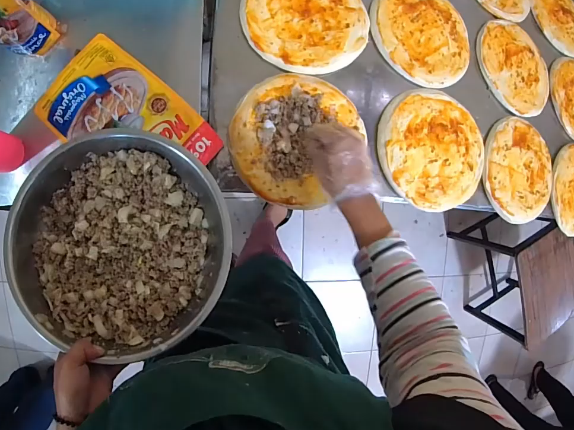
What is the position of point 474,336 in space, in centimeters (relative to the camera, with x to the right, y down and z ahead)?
(84.8, 51.3, 140.6)

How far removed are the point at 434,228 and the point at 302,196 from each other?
97.8cm

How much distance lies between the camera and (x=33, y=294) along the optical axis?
1.122 ft

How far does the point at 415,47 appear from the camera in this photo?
1.784ft

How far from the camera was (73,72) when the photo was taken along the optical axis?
42.6 centimetres

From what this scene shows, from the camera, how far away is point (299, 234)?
4.103 ft

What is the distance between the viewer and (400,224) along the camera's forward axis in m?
1.319

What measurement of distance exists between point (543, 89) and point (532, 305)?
68.9cm

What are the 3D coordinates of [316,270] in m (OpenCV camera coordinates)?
(0.109, 0.201, 1.310)

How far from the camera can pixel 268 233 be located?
1.019 m

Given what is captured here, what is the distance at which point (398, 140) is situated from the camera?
547mm

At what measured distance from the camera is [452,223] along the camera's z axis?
1350mm

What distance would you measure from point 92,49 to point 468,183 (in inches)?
24.73

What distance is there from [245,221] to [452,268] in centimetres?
84.0

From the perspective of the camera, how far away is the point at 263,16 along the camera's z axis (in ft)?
1.618

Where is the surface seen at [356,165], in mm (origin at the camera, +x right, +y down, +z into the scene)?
(84, -61, 436)

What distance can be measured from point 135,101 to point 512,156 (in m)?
0.641

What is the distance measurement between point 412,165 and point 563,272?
33.11 inches
